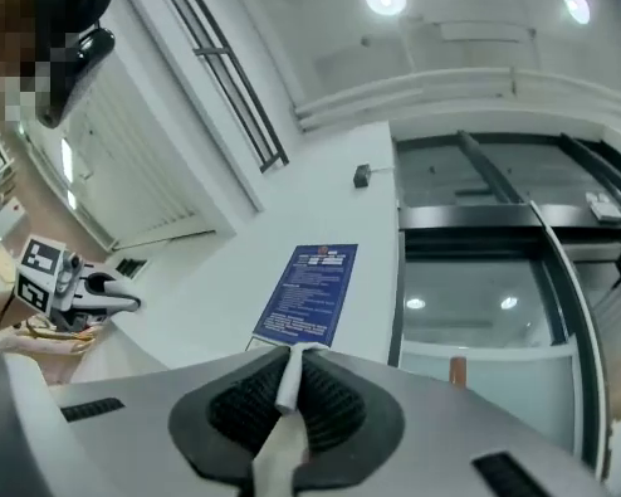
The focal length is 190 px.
Operator: ok so the spot at pixel column 423, row 214 and the spot at pixel column 314, row 254, which one is further away from the camera in this shot
Reply in plain English.
Robot: The spot at pixel column 423, row 214 is further away.
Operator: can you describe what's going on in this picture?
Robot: it's a wide, distorted view of an indoor room with white walls, a blue poster covered in white text, and dark-framed glass on the right. a gripper fills the bottom of the frame with a thin whitish strip between its dark fingertips. on the left there's another gripper-like device with black and white square markers on it.
Operator: Which is the more faraway one, the spot at pixel column 343, row 281 or the spot at pixel column 419, row 112? Reply in plain English.
Robot: Farther: the spot at pixel column 419, row 112
Operator: Report the point-to-point distance between the spot at pixel column 337, row 94 and the blue notice located at column 307, row 292. Reply in plain English.
Robot: Around 301.2 cm.
Operator: How far back from the lens is the blue notice located at column 307, row 292? Reply in plain English.
Robot: 69.8 cm.
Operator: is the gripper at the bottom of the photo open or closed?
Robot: it looks closed, with its fingertips pinched around a thin whitish strip.
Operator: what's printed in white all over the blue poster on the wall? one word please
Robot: text
